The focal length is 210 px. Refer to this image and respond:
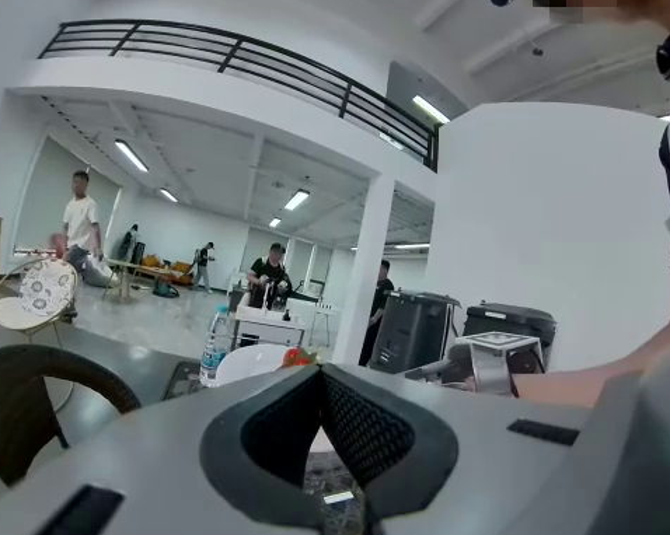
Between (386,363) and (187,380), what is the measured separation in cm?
166.5

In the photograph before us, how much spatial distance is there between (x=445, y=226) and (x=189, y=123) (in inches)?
134.79

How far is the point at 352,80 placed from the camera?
218.0 cm

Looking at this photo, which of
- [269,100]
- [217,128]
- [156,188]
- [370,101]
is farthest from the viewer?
[156,188]

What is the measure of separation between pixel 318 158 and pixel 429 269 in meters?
1.97

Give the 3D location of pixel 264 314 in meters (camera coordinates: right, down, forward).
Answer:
(-0.647, 0.437, 1.861)

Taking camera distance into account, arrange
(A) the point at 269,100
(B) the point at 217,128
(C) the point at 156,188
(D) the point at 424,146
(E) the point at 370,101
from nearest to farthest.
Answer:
(A) the point at 269,100, (B) the point at 217,128, (E) the point at 370,101, (D) the point at 424,146, (C) the point at 156,188

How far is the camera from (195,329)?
267.5 centimetres

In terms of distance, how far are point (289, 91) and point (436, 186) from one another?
218.5 centimetres

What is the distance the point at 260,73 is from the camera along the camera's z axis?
1728mm

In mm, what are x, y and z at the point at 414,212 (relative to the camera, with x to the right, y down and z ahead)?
(1445, -998, 3696)

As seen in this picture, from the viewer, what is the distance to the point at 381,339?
1.90 meters

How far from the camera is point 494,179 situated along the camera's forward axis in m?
1.98

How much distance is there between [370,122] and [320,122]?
32.47 inches

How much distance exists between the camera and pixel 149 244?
429.9cm

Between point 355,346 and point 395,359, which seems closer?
point 395,359

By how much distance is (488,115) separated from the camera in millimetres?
2043

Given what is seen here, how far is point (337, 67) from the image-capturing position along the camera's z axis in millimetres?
2252

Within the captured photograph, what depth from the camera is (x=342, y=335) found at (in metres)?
2.26

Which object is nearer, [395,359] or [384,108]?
[395,359]

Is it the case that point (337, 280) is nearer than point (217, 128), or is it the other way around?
point (217, 128)

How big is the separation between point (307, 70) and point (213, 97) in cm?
123.2

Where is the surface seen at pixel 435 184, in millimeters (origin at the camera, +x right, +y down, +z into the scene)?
(1358, -1109, 2626)
